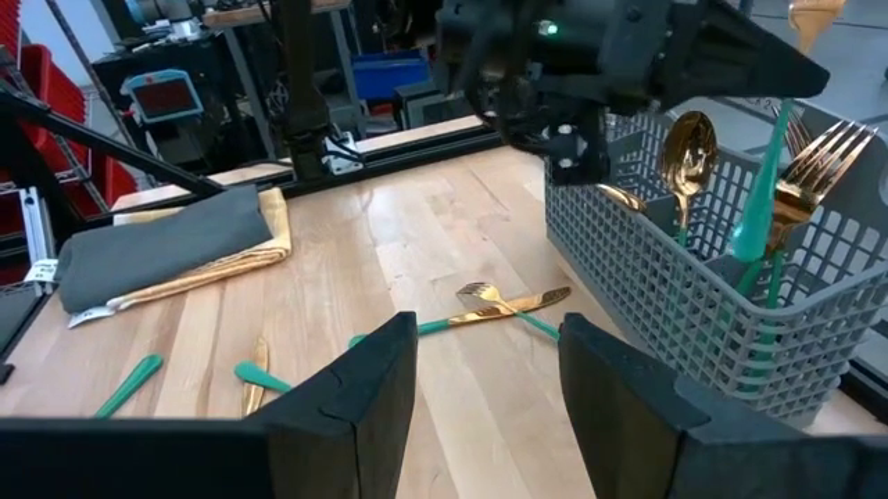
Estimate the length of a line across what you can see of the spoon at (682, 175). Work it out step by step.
Actual size ~ 3.5 cm
Endpoints: (661, 168), (705, 184)
Apparent size = sqrt((705 - 661)**2 + (184 - 168)**2) = 47 px
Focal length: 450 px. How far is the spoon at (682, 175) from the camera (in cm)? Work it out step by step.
Depth = focal length * actual size / apparent size = 450 * 3.5 / 47 = 33.5 cm
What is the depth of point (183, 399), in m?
0.40
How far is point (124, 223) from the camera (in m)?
0.64
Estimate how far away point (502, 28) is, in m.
0.26
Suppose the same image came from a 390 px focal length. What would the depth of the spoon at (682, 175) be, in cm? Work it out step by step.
Depth = focal length * actual size / apparent size = 390 * 3.5 / 47 = 29.0 cm
